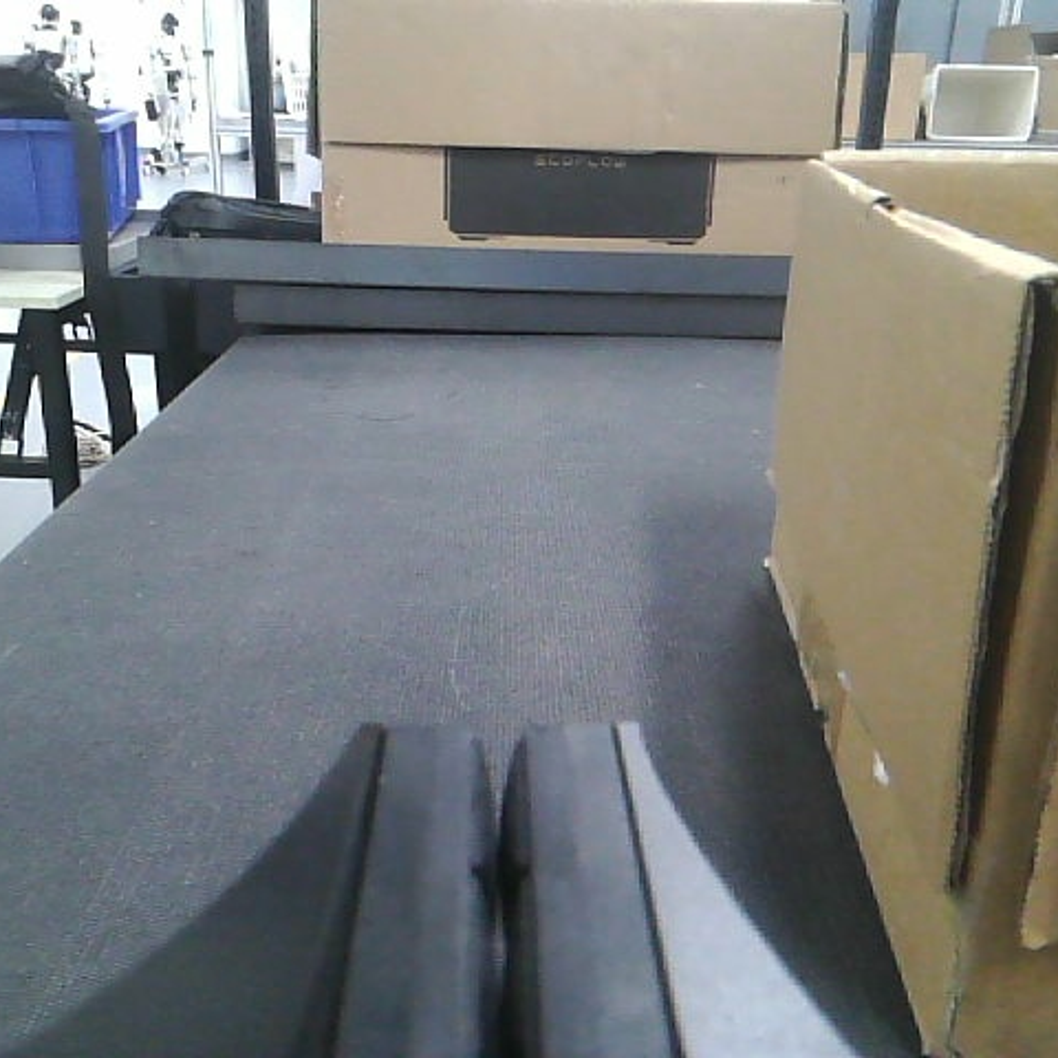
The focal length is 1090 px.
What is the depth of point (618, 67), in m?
0.918
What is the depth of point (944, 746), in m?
0.263
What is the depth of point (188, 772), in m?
0.386
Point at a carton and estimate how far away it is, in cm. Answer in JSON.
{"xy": [486, 122], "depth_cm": 92.0}
